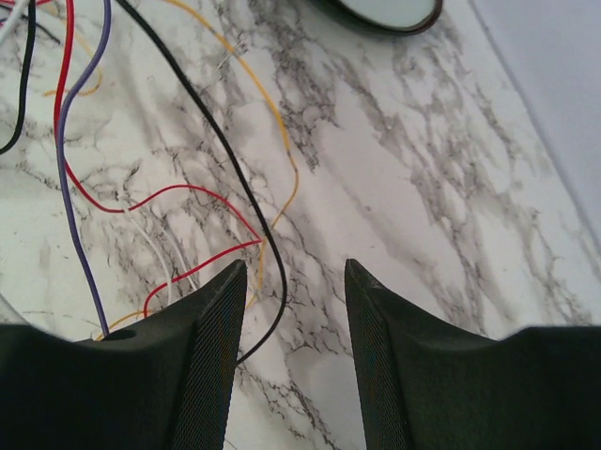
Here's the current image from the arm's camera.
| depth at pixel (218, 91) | 0.30m. |
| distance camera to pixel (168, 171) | 0.26m. |
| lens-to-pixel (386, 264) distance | 0.30m. |
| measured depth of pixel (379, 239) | 0.31m. |
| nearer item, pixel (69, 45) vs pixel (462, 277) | Pixel (69, 45). |
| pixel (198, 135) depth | 0.28m. |
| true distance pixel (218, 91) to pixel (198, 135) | 0.05m. |
